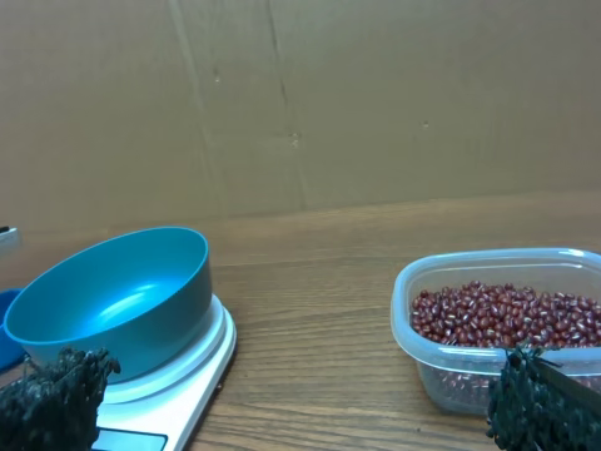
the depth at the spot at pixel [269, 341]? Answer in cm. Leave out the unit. 38.7
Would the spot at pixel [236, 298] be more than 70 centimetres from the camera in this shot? No
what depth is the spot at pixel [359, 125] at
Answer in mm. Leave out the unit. 582
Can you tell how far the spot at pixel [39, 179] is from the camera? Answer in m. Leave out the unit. 0.741
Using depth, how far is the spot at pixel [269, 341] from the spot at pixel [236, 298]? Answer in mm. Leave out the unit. 93
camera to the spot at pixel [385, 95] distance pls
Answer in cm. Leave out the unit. 55.8
